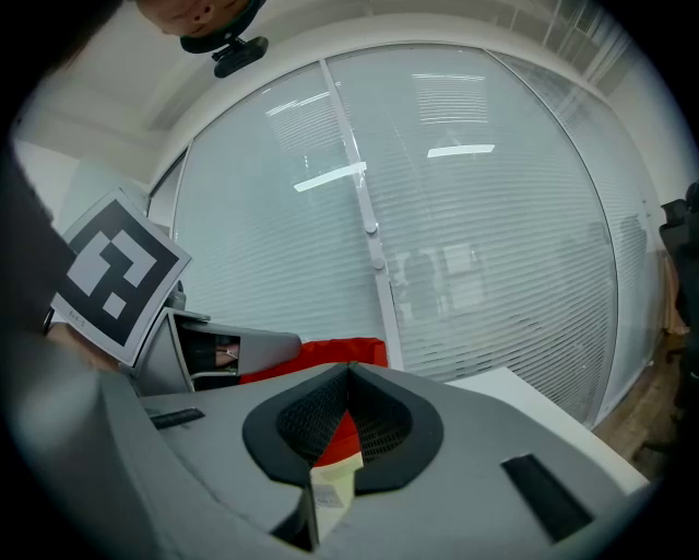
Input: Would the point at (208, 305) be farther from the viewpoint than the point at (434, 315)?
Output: Yes
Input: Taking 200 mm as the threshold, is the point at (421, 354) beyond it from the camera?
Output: Yes
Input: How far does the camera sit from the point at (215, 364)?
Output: 84 mm
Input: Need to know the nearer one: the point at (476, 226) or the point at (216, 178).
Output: The point at (476, 226)
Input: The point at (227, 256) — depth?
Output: 539 mm
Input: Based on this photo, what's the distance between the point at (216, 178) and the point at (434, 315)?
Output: 1042 mm
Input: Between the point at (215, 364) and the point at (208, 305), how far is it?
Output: 699 mm
